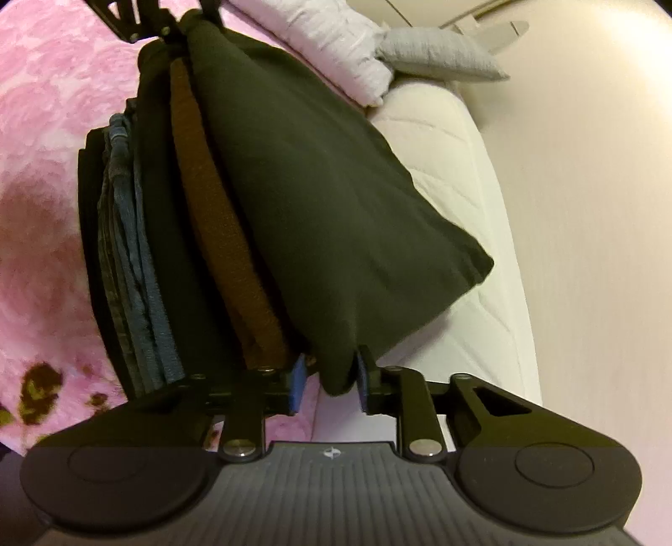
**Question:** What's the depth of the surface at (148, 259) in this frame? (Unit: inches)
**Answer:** 6.8 in

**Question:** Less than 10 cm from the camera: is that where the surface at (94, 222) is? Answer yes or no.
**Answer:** no

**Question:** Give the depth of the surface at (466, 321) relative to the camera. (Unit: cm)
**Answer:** 31.3 cm

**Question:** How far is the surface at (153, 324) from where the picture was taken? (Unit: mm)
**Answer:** 178 mm

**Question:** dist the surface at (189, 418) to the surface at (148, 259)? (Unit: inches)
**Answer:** 5.7 in

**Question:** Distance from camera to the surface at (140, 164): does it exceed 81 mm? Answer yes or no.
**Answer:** yes

